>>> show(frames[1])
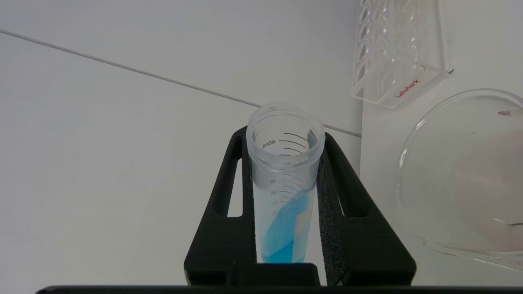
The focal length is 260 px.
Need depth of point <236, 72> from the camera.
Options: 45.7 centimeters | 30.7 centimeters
45.7 centimeters
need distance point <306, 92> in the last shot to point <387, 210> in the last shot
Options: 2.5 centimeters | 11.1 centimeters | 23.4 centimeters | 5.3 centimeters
23.4 centimeters
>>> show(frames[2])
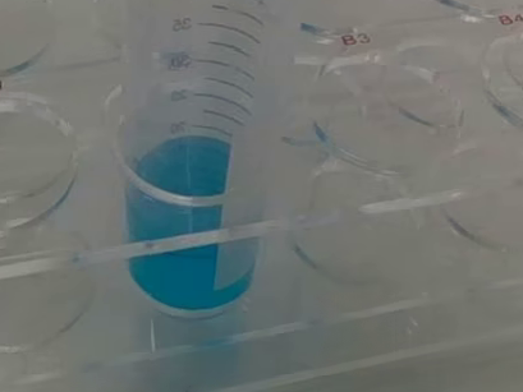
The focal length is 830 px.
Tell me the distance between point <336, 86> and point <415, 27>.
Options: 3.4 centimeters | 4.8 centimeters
3.4 centimeters
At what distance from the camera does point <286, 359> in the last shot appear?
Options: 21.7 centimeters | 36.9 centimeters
21.7 centimeters
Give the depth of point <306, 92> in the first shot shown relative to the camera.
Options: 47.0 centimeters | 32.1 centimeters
47.0 centimeters
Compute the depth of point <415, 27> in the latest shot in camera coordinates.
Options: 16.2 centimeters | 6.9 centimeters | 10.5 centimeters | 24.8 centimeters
24.8 centimeters
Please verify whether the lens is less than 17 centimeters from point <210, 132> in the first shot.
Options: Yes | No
No
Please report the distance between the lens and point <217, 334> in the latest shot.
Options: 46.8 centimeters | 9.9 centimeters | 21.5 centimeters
21.5 centimeters
